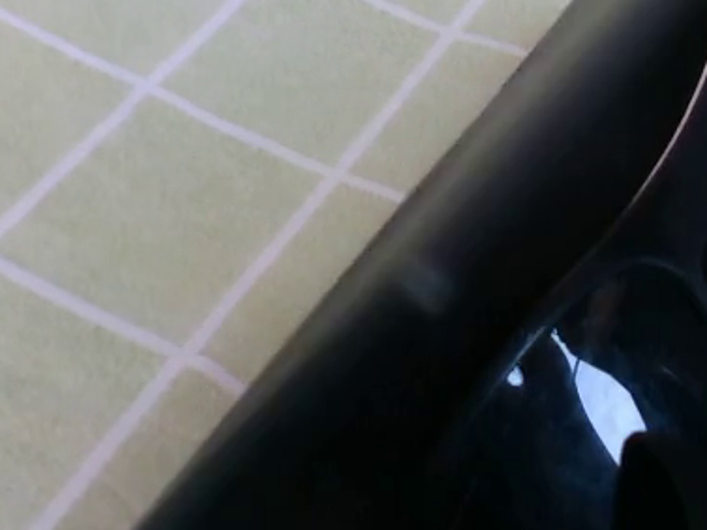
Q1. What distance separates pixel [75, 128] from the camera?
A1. 197 millimeters

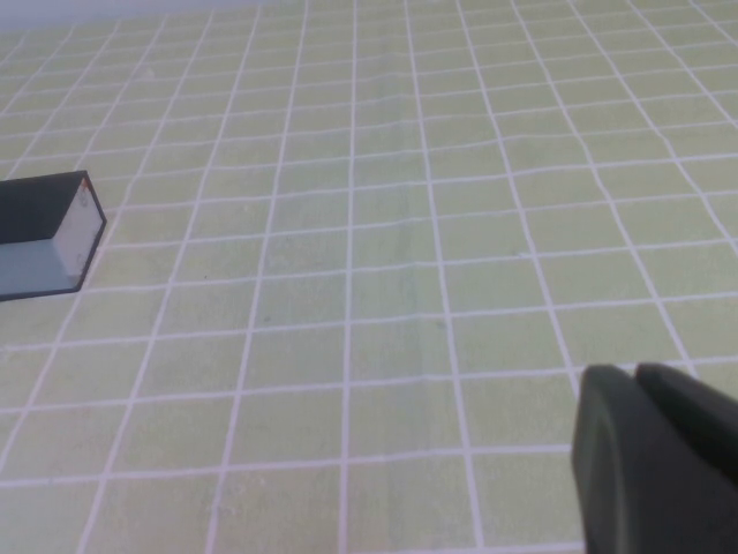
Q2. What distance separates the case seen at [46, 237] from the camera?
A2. 373 millimeters

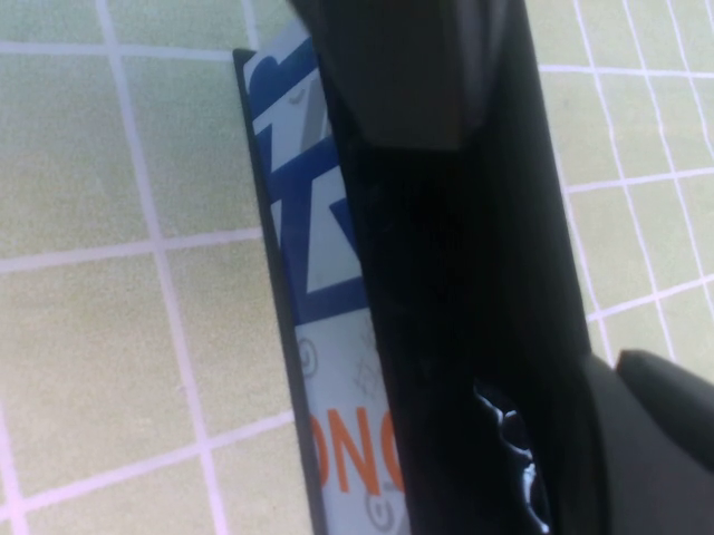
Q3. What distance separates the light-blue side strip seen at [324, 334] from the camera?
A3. 159 millimeters

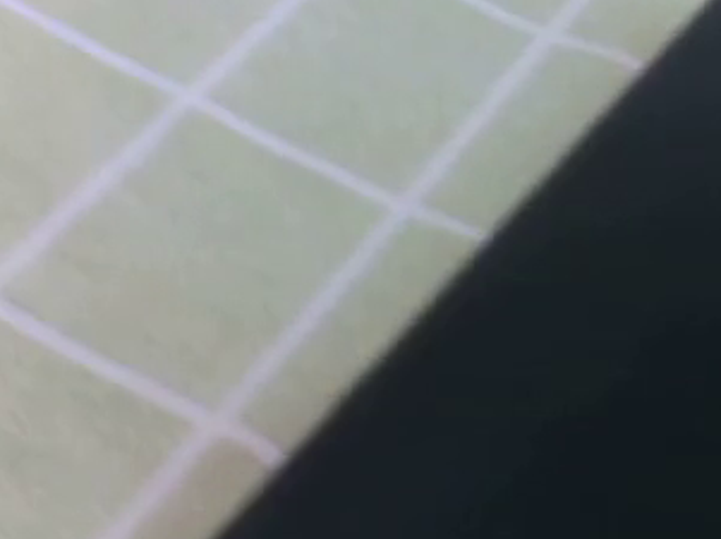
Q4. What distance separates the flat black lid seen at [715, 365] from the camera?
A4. 110 millimeters

